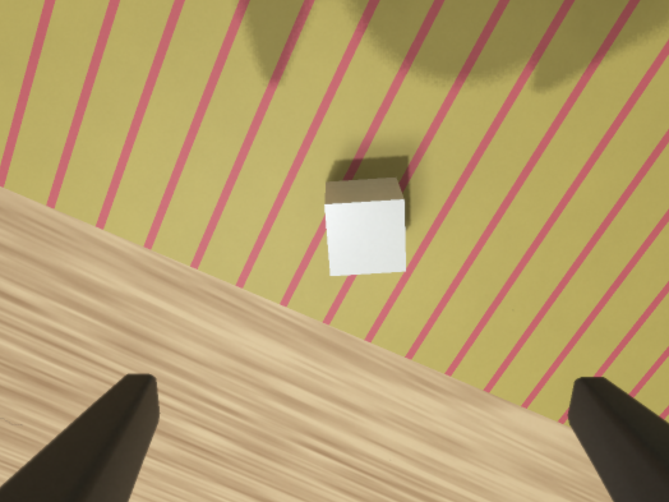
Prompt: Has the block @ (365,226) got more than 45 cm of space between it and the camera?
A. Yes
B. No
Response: B. No

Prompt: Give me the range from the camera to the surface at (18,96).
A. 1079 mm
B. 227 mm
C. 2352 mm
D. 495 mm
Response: B. 227 mm

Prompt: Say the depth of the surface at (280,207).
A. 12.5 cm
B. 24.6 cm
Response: B. 24.6 cm

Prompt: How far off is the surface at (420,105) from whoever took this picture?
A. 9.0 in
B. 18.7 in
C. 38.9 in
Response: A. 9.0 in

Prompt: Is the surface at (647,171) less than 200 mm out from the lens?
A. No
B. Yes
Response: A. No

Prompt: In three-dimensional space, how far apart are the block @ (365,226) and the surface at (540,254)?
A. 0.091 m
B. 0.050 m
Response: A. 0.091 m

